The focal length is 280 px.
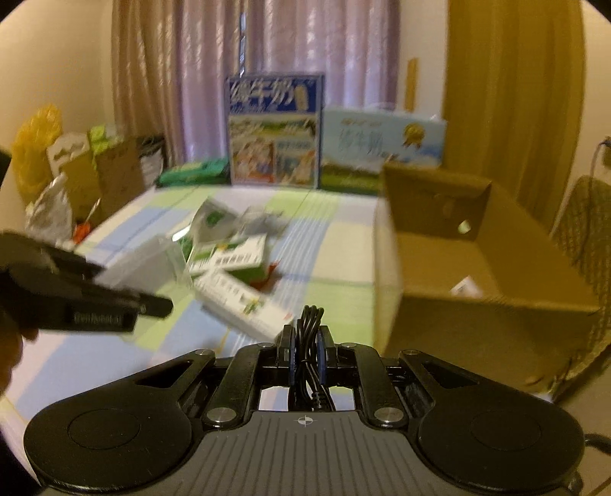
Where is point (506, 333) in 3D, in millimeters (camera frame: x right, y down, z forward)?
(159, 55, 181)

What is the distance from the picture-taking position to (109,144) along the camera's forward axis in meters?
1.13

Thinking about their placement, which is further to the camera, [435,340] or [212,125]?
[212,125]

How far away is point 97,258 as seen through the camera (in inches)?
16.84

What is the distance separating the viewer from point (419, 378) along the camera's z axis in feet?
0.23

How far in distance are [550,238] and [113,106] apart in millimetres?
2227

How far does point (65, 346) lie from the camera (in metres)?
0.27

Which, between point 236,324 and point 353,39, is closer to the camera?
point 236,324

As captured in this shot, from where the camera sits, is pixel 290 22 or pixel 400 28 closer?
pixel 400 28

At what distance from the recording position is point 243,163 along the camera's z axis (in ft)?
2.11

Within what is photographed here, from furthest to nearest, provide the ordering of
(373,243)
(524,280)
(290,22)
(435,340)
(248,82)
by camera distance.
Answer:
(290,22) > (248,82) > (373,243) > (524,280) > (435,340)

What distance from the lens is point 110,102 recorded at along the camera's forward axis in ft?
4.54

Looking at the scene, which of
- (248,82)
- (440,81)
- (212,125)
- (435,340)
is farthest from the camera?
(212,125)

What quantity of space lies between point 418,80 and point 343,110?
20.45 inches

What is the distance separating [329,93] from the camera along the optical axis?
50.90 inches

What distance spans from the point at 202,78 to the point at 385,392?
173.2 cm

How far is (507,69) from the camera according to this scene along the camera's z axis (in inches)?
18.85

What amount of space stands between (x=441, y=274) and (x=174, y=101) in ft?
5.41

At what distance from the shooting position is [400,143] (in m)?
0.55

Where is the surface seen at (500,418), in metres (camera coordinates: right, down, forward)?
(0.046, 0.036, 0.048)

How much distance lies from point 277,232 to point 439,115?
0.54 meters

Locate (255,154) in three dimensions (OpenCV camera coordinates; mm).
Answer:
(-115, -256, 627)

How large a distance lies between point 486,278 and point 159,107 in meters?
1.82
